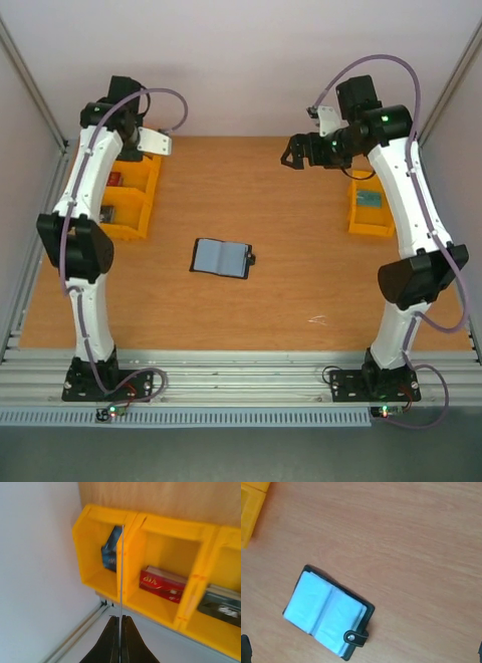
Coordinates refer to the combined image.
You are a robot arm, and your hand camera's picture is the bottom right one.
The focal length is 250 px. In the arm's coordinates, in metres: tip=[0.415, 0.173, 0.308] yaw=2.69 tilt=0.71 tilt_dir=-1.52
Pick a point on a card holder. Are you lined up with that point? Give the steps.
Card holder: at (329, 613)
Where the gripper would land if lowered vertically: (442, 612)
Gap right in the image ≈ -0.185 m
Gap up in the image ≈ -0.004 m
Image right, in the arm's axes = (cos(yaw), sin(yaw)) = (cos(2.69), sin(2.69)) = (-0.900, 0.436)
Image up, in the arm's axes = (-sin(yaw), cos(yaw)) = (-0.436, -0.900)
Move = gap right × image right + gap up × image up = -0.185 × (-0.900, 0.436) + (-0.004) × (-0.436, -0.900) = (0.168, -0.077) m
Goal = tip + move = (0.415, 0.173) + (0.168, -0.077) = (0.583, 0.096) m
Length of the move = √(0.168² + (-0.077)²) = 0.185 m
Lined up (within 0.02 m)? 0.185 ≥ 0.02, so no
